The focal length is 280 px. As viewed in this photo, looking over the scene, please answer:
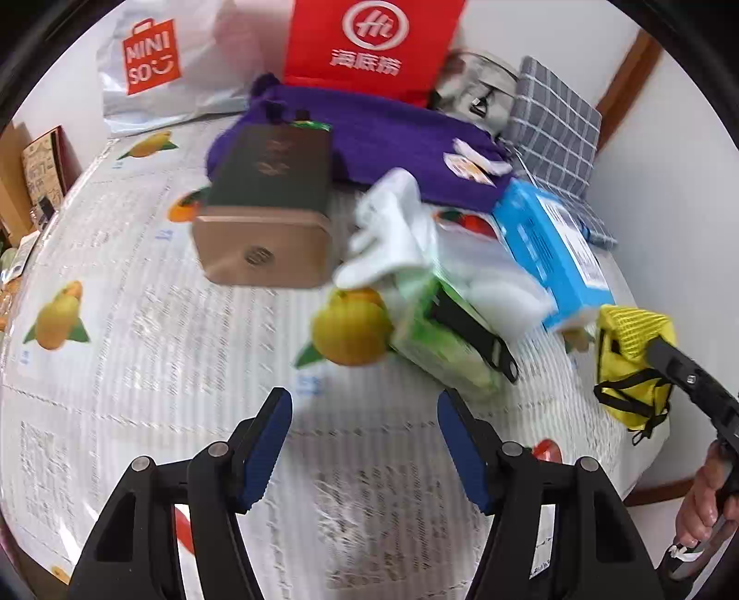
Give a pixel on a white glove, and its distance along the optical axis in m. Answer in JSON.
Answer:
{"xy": [393, 231], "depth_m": 0.156}

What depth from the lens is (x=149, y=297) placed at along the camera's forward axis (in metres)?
0.158

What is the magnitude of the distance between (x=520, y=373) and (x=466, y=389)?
0.065 meters

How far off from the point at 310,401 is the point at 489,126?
1.613 ft

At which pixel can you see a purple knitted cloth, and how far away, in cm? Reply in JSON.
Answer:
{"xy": [393, 138], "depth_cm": 32.5}

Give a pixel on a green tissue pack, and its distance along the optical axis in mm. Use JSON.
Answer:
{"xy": [438, 341], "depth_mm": 162}

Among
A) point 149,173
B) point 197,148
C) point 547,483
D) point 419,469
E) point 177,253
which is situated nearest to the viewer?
point 547,483

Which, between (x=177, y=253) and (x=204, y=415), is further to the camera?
(x=177, y=253)

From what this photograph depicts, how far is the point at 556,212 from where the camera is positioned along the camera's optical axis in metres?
0.240

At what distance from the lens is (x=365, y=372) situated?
17.5 cm

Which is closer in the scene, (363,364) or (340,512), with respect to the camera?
(340,512)

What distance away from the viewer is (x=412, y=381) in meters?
0.179

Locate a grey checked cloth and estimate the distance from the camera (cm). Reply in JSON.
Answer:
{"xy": [554, 124], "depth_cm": 31.1}

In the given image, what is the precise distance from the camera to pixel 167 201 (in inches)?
7.82

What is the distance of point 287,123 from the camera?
0.917 ft

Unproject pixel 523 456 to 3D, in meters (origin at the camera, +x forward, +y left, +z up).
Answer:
(0.068, -0.047, -0.040)

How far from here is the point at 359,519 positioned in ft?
0.434

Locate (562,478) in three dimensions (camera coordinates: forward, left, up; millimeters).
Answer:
(61, -61, -48)

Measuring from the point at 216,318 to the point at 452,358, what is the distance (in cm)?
15.0

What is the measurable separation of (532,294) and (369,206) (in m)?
0.139

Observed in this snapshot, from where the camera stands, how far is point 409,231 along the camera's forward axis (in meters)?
0.155
